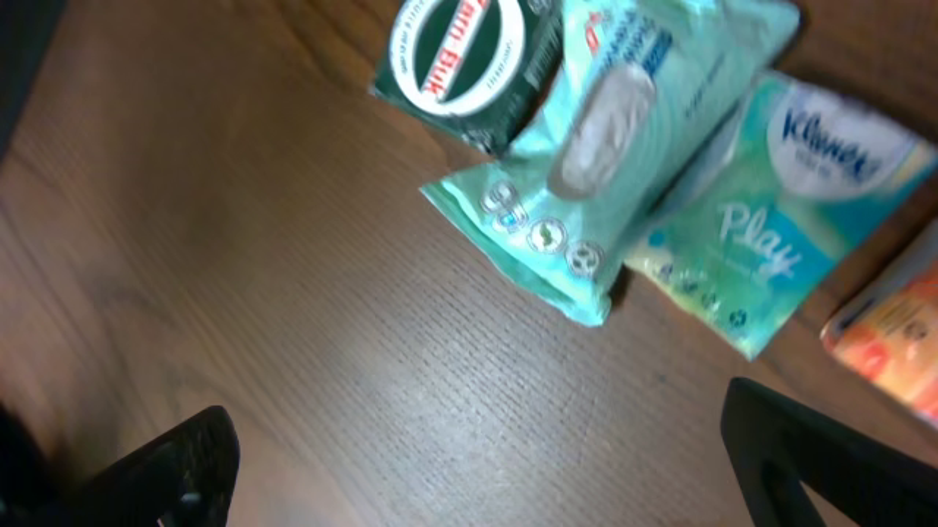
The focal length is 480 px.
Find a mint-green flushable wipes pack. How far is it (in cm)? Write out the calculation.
Location: (809, 167)
Opposite edges: (694, 313), (861, 104)
Apparent span = √((861 − 694)² + (313 − 104)²) = 268 px
Real span ≈ 7.5 cm
Depth = focal length × real span / apparent span = 480 × 7.5 / 268 = 13.4 cm
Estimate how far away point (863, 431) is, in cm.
15.8
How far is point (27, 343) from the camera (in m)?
0.37
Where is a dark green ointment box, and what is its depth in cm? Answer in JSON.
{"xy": [474, 49], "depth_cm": 18.2}
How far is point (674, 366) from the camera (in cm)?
18.1
